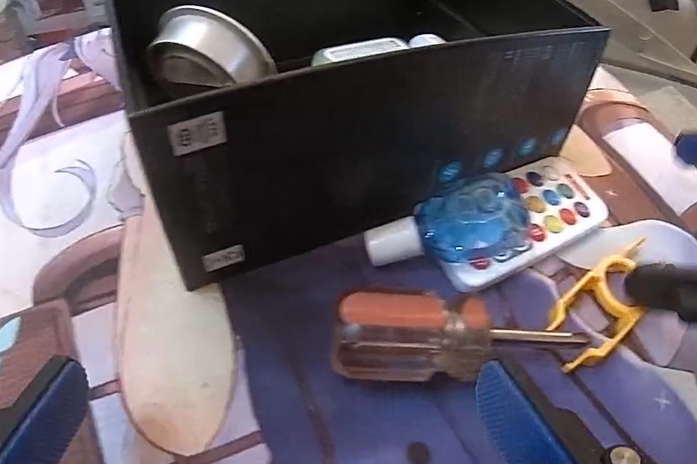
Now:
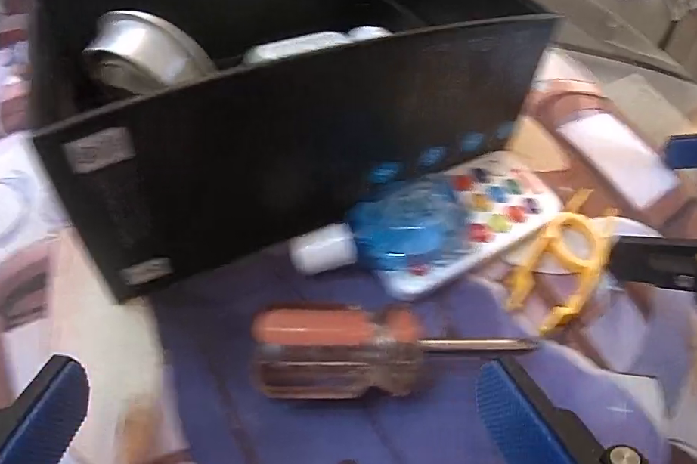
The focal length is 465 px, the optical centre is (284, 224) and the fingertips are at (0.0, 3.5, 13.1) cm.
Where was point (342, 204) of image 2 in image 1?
[411, 199]
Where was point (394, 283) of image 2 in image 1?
[459, 275]
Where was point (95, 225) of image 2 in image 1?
[178, 211]
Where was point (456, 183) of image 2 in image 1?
[514, 183]
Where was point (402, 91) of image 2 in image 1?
[465, 95]
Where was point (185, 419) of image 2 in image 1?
[258, 401]
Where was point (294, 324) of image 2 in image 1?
[374, 307]
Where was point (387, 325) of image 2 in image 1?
[457, 312]
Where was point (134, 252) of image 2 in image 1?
[214, 239]
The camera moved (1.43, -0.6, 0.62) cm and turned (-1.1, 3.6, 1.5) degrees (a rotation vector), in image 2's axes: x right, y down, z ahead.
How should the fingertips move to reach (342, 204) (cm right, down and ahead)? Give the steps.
Same point in image 1: (411, 199)
Lens distortion: small
With the camera's turn undone = (411, 199) rotated by (1.1, -3.6, -1.5) degrees = (379, 188)
Shift in x = 379 − 342 = 37 px
Pixels from centre = 379 − 284 = 95 px
Depth = (focal length × move right − pixels from centre × move ahead) ÷ shift = (465 × 1.43 − 95 × 0.62) ÷ 37 = (664.95 − 58.9) ÷ 37 = 606.05 ÷ 37 = 16.4 cm
Right of the camera = (x − centre x) × depth ÷ focal length = (342 − 284) × 16.4 ÷ 465 = 2.0 cm
Down from the camera = (y − centre y) × depth ÷ focal length = (204 − 224) × 16.4 ÷ 465 = -0.7 cm
Offset = (right, down, depth) − fingertips = (2.0, -0.7, 16.4) − (0.0, 3.5, 13.1) = (2.0, -4.2, 3.3) cm
Between the fingers? no
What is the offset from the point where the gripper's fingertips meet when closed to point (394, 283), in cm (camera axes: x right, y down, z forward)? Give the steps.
Same point in image 1: (459, 275)
Lens distortion: too large to triangulate
Depth by eye ≈ 14.4 cm
Right of the camera = (x − centre x) × depth ÷ focal length = (394 − 284) × 14.4 ÷ 465 = 3.4 cm
Down from the camera = (y − centre y) × depth ÷ focal length = (283 − 224) × 14.4 ÷ 465 = 1.8 cm
Offset = (right, down, depth) − fingertips = (3.4, 1.8, 14.4) − (0.0, 3.5, 13.1) = (3.4, -1.7, 1.3) cm
Between the fingers? no
